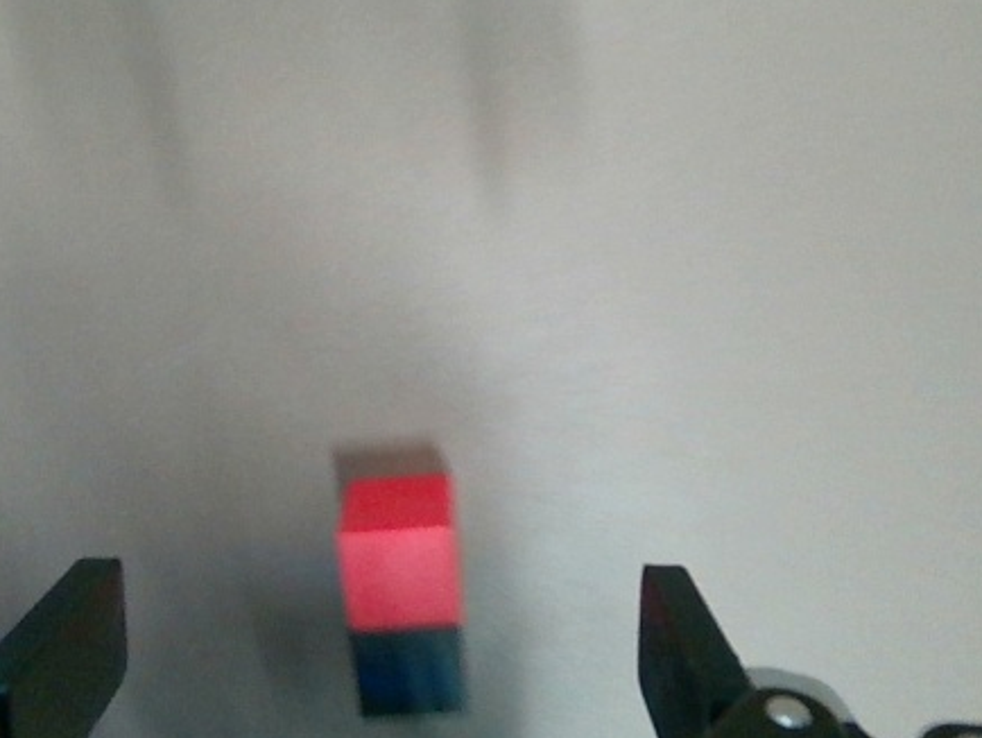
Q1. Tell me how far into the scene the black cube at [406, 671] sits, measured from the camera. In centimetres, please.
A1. ~26.2cm.

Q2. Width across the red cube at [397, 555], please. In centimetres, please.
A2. ~3.3cm.

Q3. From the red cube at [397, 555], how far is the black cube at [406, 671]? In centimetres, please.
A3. ~4.0cm.

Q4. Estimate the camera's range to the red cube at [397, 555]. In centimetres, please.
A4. ~25.1cm.

